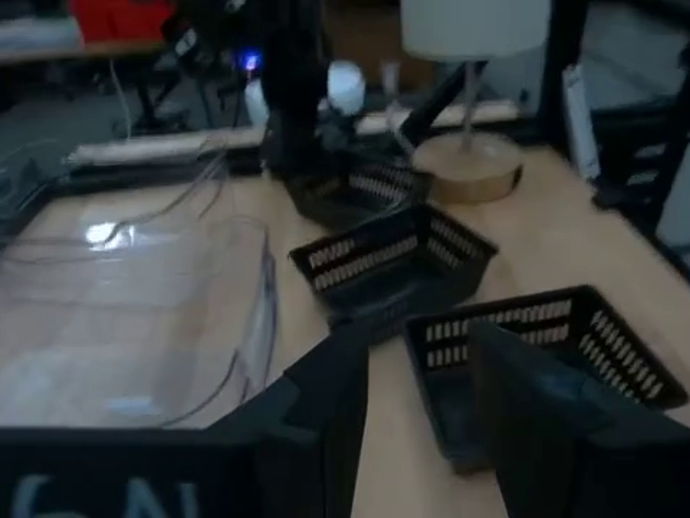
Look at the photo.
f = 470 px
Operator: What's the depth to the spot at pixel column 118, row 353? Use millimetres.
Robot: ~427 mm.
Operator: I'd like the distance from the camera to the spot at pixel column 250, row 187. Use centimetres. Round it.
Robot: ~66 cm.
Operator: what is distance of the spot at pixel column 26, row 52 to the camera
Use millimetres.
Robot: ~1791 mm.
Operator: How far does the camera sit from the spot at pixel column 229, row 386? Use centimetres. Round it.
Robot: ~38 cm.
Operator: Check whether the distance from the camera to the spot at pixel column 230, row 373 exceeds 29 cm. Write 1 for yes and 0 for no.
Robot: 1
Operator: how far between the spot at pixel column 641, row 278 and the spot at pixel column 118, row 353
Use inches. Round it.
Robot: ~19 in.
